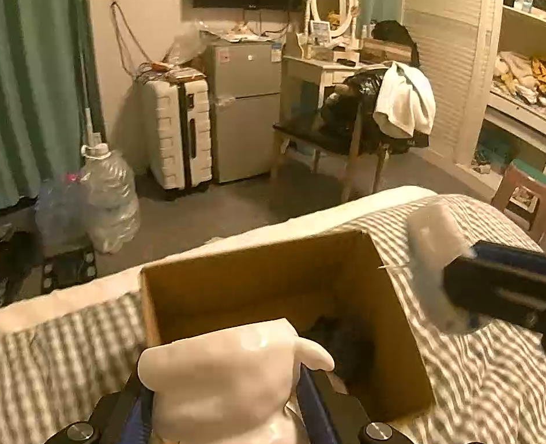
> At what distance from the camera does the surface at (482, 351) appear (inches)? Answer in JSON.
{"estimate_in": 16.4}
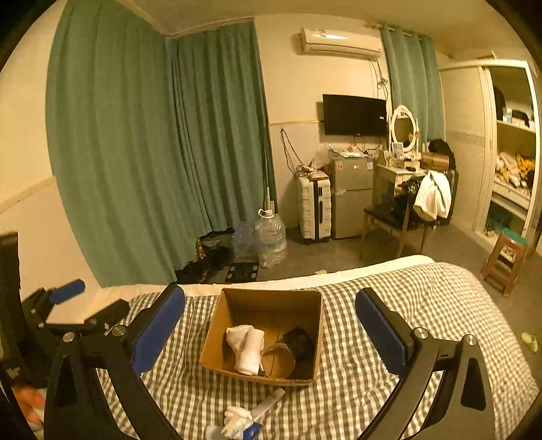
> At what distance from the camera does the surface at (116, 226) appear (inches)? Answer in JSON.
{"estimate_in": 38.0}
